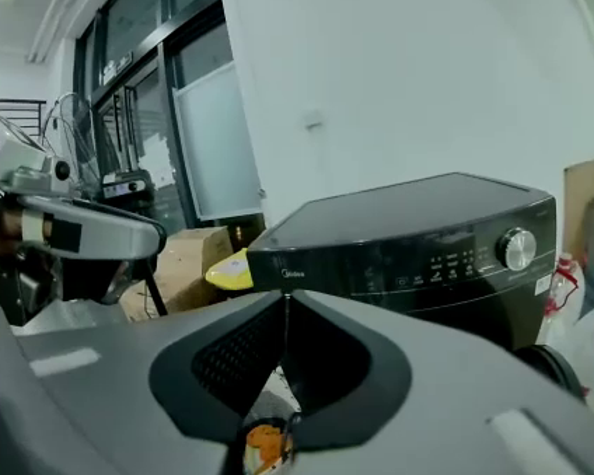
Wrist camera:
Q: Which is the more faraway one, the surface at (464, 222) or the surface at (223, 81)? Answer in JSON.
A: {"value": "surface at (223, 81)"}
Q: Given 0.1 m, is the black washing machine seen at (434, 241) nearer the camera than that? Answer in JSON.
A: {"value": false}
Q: Measure how much further back the surface at (216, 166) is relative to the surface at (460, 175). Report lengths in meters. Answer in JSON.
A: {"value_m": 1.052}
Q: 0.4 m: is the surface at (296, 145) farther than that from the camera? Answer in JSON.
A: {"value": true}
